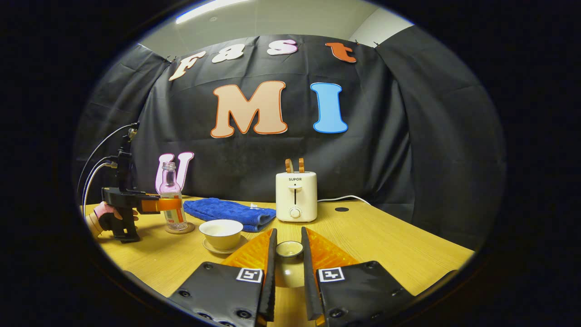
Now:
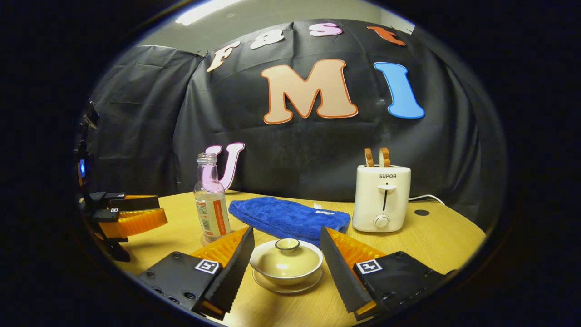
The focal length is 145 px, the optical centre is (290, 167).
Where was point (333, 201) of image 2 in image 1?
[268, 202]
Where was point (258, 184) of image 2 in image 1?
[205, 187]
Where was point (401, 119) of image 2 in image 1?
[324, 134]
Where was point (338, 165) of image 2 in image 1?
[270, 172]
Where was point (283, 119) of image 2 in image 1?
[226, 134]
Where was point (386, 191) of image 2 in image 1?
[295, 190]
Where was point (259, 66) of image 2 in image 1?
[214, 82]
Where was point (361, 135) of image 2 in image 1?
[289, 147]
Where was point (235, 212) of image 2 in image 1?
[187, 210]
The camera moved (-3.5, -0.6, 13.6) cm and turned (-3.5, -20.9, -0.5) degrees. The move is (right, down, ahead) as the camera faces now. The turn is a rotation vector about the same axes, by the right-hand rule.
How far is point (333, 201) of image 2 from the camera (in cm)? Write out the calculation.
In image 1: (268, 202)
Lens distortion: too large to triangulate
Depth ≈ 57.2 cm
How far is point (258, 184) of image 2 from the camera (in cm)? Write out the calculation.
In image 1: (205, 187)
Lens distortion: too large to triangulate
Depth ≈ 69.6 cm
